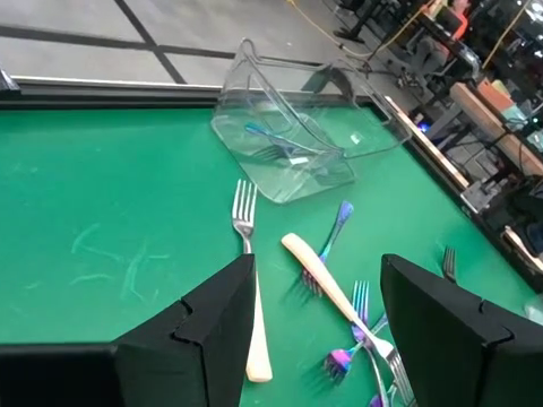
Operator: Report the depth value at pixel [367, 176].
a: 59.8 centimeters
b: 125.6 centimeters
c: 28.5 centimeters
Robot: a: 59.8 centimeters
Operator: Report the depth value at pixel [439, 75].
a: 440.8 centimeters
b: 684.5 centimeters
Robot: a: 440.8 centimeters
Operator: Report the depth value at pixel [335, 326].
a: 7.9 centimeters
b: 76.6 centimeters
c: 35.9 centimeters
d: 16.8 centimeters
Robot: c: 35.9 centimeters
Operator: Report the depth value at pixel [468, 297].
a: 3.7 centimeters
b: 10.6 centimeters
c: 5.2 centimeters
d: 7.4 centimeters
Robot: d: 7.4 centimeters
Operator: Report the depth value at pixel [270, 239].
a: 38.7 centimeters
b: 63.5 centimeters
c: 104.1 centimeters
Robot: a: 38.7 centimeters
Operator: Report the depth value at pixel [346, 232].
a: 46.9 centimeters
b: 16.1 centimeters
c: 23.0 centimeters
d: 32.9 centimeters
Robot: a: 46.9 centimeters
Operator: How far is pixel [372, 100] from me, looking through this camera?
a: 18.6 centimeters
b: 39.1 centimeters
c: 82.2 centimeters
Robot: c: 82.2 centimeters
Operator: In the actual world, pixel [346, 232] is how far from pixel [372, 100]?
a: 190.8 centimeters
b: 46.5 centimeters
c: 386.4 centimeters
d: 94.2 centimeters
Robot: b: 46.5 centimeters
